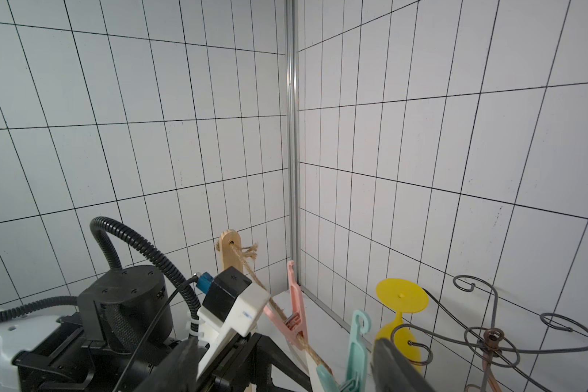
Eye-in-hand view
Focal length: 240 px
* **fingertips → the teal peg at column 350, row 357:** 0.091 m
